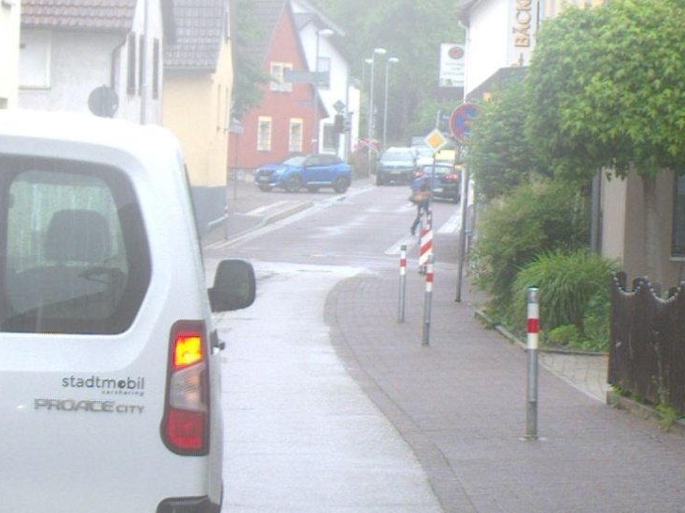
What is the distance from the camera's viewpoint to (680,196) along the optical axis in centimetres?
3458

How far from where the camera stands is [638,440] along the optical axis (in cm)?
2102

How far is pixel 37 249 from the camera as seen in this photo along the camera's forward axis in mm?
9612

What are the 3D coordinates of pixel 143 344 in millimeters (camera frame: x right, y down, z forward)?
(-593, 262, 9599)

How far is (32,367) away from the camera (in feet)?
31.3

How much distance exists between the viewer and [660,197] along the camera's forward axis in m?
36.4

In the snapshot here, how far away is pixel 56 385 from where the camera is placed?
31.2ft

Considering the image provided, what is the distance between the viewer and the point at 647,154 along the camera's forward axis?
34.0 m

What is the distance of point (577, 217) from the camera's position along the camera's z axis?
130 ft

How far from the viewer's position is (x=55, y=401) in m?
9.52

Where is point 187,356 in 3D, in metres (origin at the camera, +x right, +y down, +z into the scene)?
(-0.46, 0.29, 9.62)
